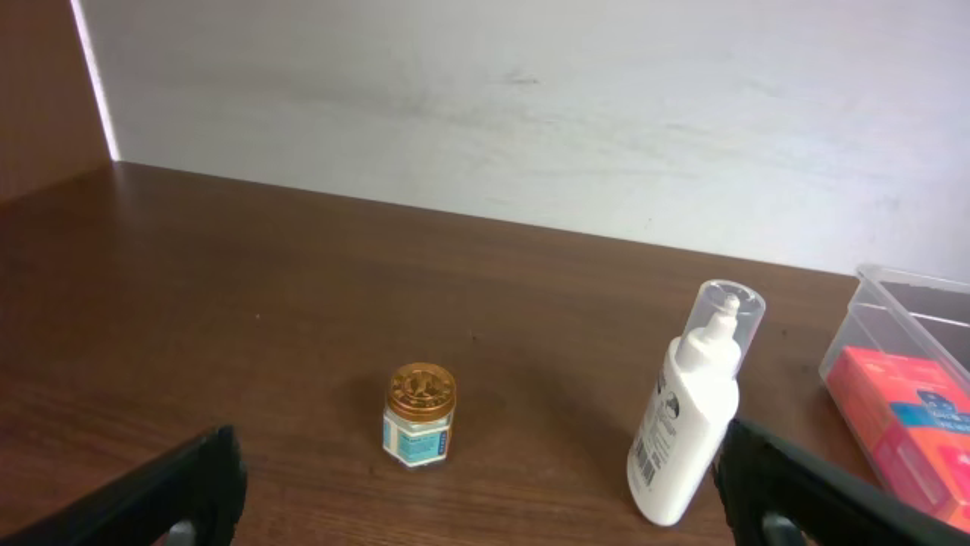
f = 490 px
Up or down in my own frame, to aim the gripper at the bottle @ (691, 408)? It's down.
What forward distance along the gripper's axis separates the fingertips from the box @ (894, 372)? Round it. About 20 centimetres, forward only.
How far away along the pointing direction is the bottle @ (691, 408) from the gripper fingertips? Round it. Around 11 centimetres to go.
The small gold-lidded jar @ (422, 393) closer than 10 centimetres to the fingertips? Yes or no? No
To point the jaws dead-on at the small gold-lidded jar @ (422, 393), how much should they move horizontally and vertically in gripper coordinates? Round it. You'd move 4 centimetres left and 11 centimetres down.
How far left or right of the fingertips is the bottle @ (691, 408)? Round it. 10 centimetres right, approximately.
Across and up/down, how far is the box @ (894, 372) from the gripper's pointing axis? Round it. Move 28 centimetres right and 14 centimetres down.
